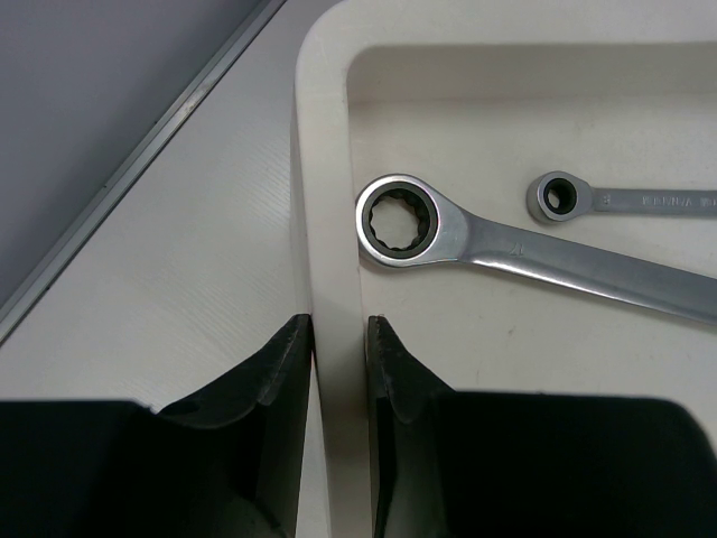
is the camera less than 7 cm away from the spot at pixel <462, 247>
No
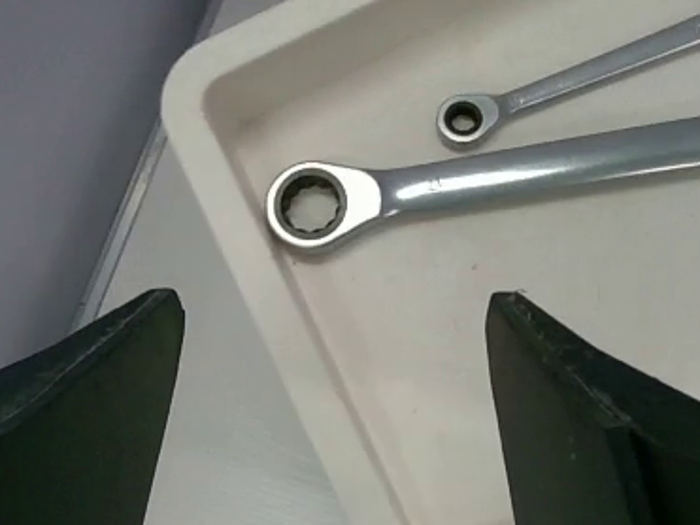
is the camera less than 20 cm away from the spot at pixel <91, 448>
Yes
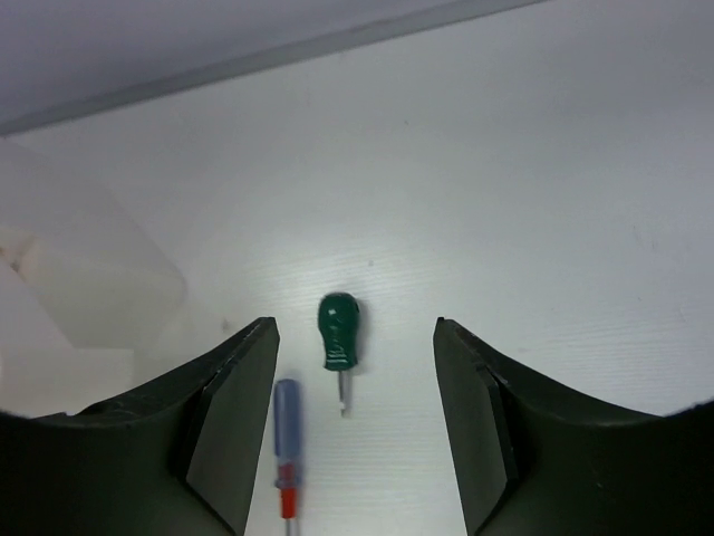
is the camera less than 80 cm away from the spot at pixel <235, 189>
Yes
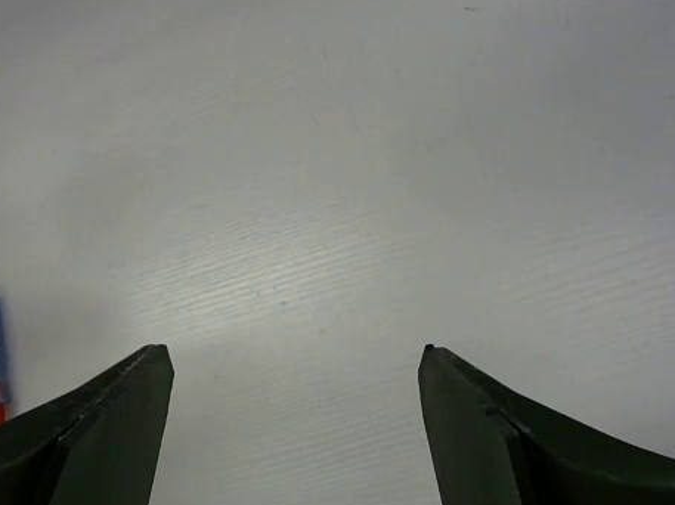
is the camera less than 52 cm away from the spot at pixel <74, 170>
Yes
